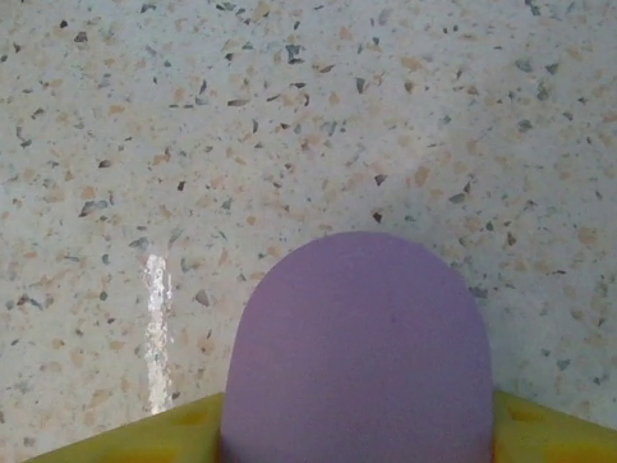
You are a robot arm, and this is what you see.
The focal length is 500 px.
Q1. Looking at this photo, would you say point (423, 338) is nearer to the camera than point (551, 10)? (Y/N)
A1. Y

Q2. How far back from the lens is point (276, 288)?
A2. 81 mm

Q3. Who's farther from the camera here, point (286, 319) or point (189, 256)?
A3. Point (189, 256)

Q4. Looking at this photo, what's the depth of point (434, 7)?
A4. 115 mm

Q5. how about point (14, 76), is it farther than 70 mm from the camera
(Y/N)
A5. Y

